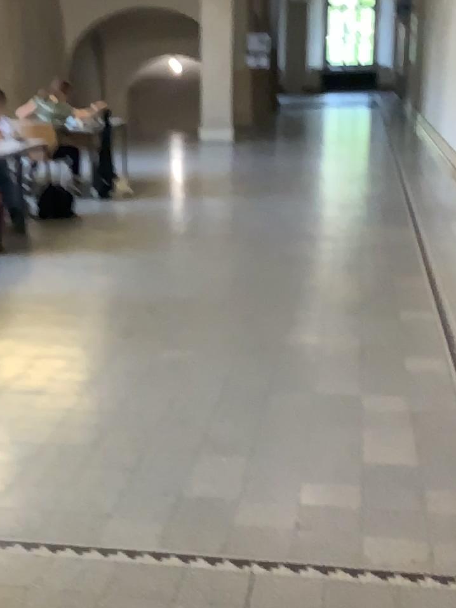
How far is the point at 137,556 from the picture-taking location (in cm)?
304

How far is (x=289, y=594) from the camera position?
111 inches

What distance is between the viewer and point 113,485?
3547 mm

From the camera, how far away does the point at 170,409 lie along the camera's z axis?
427 centimetres

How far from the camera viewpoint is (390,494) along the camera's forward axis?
11.4 feet

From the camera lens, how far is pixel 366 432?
13.2 ft
